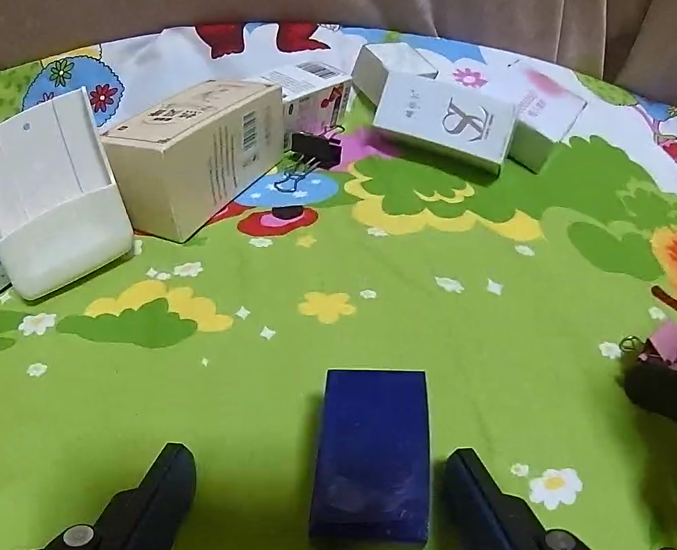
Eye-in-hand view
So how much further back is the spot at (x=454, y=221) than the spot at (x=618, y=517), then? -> The range offset of the spot at (x=454, y=221) beyond the spot at (x=618, y=517) is 11.3 cm.
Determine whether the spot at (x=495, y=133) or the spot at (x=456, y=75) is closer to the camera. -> When the spot at (x=495, y=133) and the spot at (x=456, y=75) are compared by distance to the camera, the closer is the spot at (x=495, y=133).
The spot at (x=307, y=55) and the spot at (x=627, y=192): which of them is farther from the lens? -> Of the spot at (x=307, y=55) and the spot at (x=627, y=192), the more remote from the camera is the spot at (x=307, y=55).
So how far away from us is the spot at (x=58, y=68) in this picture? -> The z-distance from the camera to the spot at (x=58, y=68) is 27.5 cm.
